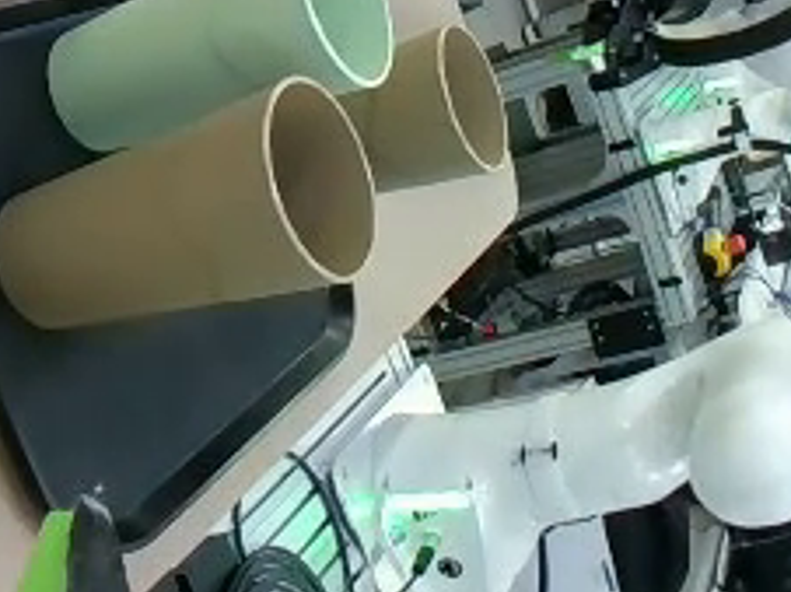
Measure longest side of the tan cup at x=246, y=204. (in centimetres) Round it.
17
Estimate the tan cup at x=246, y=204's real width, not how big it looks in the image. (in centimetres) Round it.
7
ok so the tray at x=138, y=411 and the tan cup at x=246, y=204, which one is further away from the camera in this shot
tray
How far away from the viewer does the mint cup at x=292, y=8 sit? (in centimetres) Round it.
55
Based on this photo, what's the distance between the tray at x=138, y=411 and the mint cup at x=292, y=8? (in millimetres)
222
